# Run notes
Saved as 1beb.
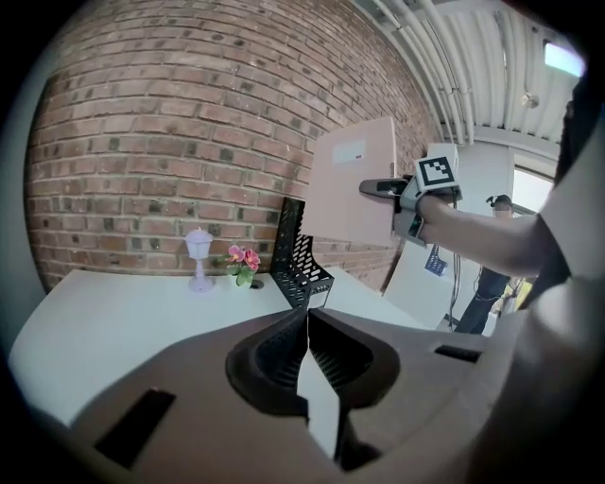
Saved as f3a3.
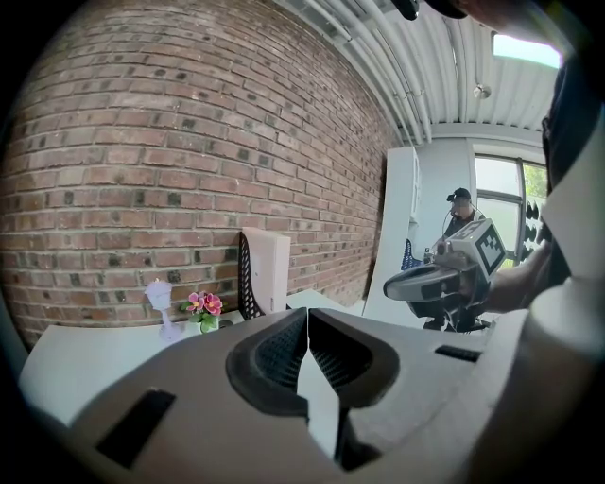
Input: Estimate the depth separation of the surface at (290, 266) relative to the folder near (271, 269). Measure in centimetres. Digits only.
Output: 35.4
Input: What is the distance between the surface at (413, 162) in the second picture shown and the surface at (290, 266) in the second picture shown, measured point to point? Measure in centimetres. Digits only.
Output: 135.2
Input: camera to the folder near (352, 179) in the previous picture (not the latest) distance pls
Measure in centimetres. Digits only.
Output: 31.8
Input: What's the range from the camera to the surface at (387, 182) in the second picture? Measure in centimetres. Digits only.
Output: 117.8
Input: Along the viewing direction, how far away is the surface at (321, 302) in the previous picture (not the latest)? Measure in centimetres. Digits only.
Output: 39.9
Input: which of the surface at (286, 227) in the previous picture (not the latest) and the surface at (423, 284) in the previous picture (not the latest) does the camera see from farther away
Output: surface at (423, 284) in the previous picture (not the latest)
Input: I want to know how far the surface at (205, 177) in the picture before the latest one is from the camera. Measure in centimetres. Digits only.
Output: 35.0
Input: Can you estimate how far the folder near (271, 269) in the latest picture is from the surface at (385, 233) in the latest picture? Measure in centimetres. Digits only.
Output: 123.0
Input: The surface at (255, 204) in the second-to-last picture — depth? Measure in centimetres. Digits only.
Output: 46.0
